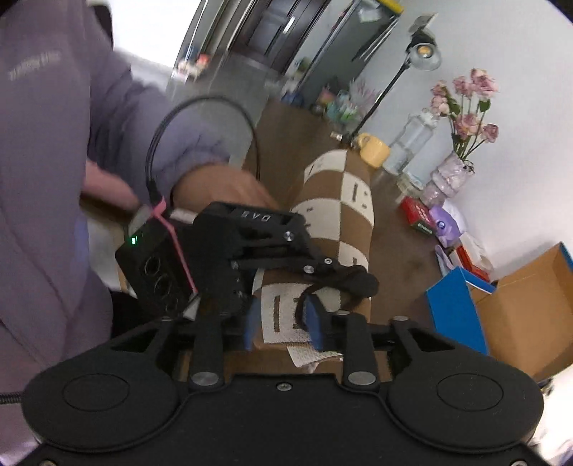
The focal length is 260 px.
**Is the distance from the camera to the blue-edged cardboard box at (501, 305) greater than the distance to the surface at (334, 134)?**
no

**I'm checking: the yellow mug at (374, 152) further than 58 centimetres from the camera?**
yes

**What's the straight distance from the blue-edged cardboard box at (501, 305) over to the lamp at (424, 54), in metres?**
Estimated: 1.323 metres.

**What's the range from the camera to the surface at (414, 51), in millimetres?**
Looks like 1082 millimetres.

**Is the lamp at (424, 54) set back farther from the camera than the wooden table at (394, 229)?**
yes

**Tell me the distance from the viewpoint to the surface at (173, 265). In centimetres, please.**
22.5 centimetres.

